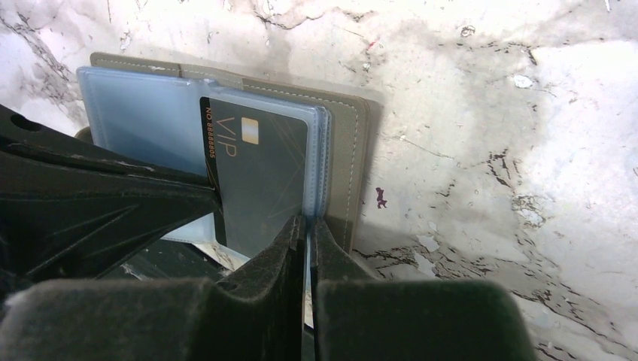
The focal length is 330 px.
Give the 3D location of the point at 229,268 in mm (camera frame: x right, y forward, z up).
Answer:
(-58, 208, -55)

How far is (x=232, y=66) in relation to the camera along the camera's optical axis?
15.7 centimetres

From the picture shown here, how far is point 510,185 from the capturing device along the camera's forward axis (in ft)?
0.364

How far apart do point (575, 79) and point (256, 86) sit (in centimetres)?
11.6

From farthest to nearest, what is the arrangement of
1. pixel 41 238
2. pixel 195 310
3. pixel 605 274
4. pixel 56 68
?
pixel 56 68 → pixel 41 238 → pixel 605 274 → pixel 195 310

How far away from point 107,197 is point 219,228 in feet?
0.199

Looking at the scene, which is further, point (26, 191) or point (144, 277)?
point (144, 277)

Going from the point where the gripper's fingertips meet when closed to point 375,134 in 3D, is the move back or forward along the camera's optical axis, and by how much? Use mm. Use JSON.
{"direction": "back", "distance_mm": 19}

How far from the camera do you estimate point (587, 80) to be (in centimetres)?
9.3

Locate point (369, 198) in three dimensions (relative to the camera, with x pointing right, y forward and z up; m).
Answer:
(0.021, 0.141, -0.007)

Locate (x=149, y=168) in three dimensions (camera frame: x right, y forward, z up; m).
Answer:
(-0.078, 0.147, 0.006)

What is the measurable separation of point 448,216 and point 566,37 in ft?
0.220

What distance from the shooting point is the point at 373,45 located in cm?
12.0

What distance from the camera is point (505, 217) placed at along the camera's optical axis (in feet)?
0.376

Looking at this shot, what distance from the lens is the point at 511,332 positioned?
0.100 ft

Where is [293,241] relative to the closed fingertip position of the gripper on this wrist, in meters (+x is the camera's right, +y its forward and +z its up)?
(-0.004, -0.038, -0.001)

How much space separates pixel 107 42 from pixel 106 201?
0.125 metres

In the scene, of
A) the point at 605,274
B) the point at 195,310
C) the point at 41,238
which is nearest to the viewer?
the point at 195,310

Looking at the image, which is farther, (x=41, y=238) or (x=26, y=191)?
(x=41, y=238)

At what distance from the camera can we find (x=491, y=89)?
105 mm

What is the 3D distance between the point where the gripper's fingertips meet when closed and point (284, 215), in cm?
1.4

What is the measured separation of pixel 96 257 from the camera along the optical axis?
151 millimetres

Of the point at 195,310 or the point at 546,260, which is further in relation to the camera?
the point at 546,260

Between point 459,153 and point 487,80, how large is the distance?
2.6cm

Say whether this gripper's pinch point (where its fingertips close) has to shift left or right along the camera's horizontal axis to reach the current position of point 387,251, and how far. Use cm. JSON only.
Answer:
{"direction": "right", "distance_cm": 3.5}

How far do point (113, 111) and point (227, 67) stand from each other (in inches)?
2.55

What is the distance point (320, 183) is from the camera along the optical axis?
141mm
